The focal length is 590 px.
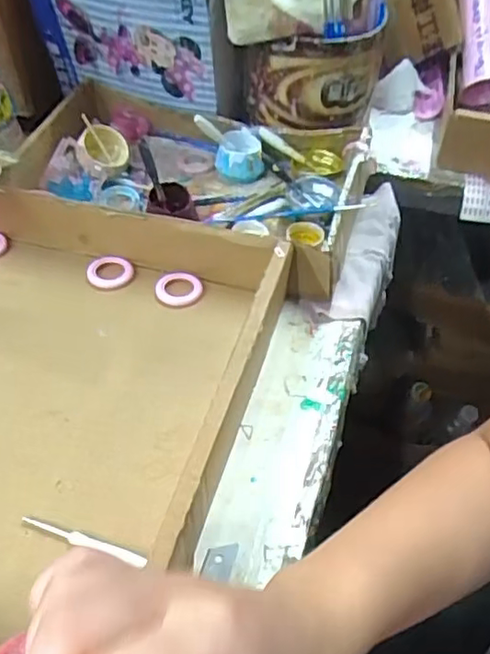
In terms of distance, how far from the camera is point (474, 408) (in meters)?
0.931

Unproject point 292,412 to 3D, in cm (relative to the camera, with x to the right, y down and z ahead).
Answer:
(3.5, 6.5, 42.2)

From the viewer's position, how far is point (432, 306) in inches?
32.72

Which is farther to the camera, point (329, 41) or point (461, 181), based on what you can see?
point (461, 181)

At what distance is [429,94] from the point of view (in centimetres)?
70.9

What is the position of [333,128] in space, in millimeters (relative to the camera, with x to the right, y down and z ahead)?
(86, -180, 604)

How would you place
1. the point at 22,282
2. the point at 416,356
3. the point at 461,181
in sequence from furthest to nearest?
the point at 416,356 > the point at 461,181 > the point at 22,282

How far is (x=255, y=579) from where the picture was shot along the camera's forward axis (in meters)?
0.335

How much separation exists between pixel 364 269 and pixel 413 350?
16.67 inches

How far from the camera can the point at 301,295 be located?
1.656 ft

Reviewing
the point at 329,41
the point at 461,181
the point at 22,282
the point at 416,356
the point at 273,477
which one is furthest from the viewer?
the point at 416,356

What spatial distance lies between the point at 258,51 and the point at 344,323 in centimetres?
26.0

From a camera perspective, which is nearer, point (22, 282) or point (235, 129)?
point (22, 282)

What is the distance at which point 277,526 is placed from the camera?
14.09 inches

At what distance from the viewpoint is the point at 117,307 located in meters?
0.486

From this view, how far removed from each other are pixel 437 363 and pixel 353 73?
18.25 inches

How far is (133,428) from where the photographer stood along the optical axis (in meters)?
0.404

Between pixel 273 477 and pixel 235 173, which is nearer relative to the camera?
pixel 273 477

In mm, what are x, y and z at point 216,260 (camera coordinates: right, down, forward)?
(-22, -47, 497)

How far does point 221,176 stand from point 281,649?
496 millimetres

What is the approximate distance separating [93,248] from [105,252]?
0.011m

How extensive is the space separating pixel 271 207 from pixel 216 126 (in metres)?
0.100

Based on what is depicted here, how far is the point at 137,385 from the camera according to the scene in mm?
435
